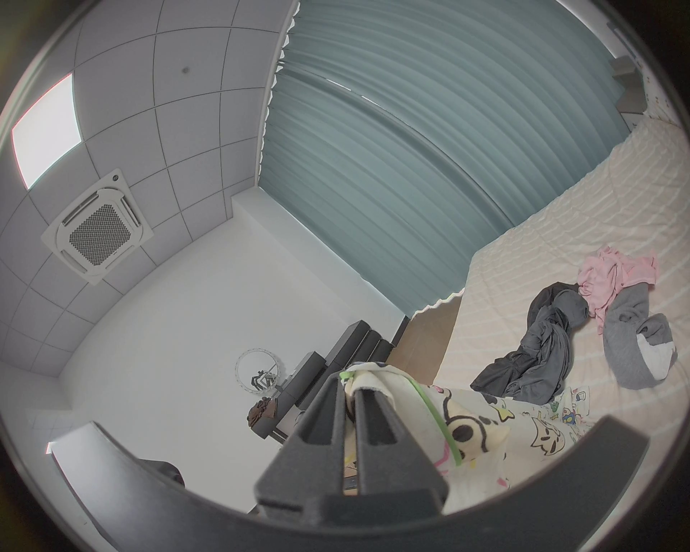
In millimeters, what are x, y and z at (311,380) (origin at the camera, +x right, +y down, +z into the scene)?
(-330, 1015, 1667)

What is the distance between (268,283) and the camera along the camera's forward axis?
2.293m

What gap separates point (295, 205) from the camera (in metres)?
2.301

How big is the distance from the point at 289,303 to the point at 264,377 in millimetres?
925

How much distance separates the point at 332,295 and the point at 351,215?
950mm

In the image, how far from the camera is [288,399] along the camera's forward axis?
147.9 cm

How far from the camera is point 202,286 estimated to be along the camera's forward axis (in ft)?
6.416

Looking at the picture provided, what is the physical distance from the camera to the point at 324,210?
2093 millimetres

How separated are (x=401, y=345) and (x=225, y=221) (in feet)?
9.850

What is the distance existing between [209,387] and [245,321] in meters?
0.862

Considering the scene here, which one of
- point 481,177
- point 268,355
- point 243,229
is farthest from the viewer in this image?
point 243,229

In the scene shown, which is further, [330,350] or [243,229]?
[243,229]

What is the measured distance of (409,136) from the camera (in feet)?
3.743

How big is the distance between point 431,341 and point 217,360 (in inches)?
88.36

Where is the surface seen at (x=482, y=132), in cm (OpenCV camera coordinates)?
(90.5, -94.2, 84.7)

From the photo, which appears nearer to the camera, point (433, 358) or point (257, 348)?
point (433, 358)

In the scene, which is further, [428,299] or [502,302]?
[428,299]

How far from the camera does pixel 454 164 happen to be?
108.6 centimetres

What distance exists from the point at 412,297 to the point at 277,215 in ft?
6.752

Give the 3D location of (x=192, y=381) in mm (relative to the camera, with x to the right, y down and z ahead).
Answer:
(-1641, 1134, 1478)

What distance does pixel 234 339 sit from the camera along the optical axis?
73.01 inches

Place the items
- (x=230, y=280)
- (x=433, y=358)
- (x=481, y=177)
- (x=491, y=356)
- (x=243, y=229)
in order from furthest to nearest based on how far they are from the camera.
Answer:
(x=243, y=229) > (x=230, y=280) > (x=433, y=358) > (x=481, y=177) > (x=491, y=356)

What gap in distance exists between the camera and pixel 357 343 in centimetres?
202.6
